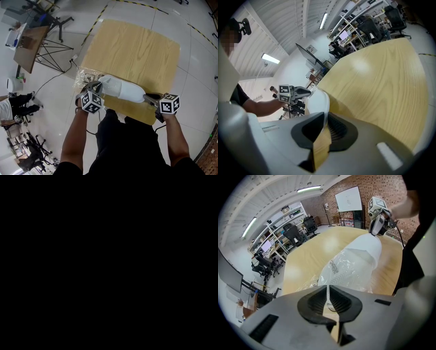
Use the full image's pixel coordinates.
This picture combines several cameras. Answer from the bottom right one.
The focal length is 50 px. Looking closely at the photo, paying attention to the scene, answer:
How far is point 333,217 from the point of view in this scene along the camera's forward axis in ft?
9.032

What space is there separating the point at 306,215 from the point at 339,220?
1.872m

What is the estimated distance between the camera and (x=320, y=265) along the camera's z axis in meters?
0.208

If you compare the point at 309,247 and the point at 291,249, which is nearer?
the point at 309,247

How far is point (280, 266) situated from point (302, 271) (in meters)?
2.621

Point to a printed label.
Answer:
[335, 267]

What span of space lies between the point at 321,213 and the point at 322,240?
4.866 m

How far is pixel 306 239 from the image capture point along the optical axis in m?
2.197

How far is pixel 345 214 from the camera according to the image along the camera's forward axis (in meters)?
1.771

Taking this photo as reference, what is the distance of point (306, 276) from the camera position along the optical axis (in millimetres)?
195

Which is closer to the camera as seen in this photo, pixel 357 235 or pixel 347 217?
pixel 357 235

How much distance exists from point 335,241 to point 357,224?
2310 millimetres

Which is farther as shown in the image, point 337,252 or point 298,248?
point 298,248

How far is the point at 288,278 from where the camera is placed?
218 mm

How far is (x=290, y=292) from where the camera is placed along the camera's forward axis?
162 millimetres

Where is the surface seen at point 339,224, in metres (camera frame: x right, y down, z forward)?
(0.758, -2.217, 2.764)

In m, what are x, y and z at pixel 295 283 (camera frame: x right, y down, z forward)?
(-0.136, 0.096, 0.185)

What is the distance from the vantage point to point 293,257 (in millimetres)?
333
